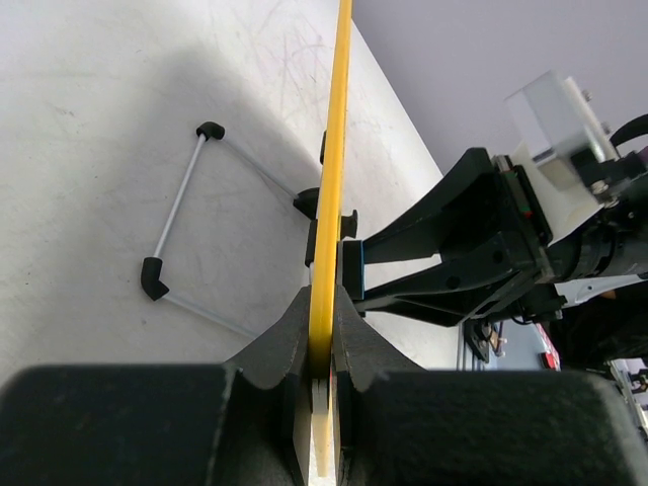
camera-to-point (102, 359) distance (centimetres): 20.3
Euclidean distance point (474, 57) to point (147, 213) (centimetres): 72.0
measured depth of point (474, 57) (centimetres): 74.8
point (236, 78) observed depth (centimetres): 37.6
point (69, 54) range from camera (centimetres): 24.8
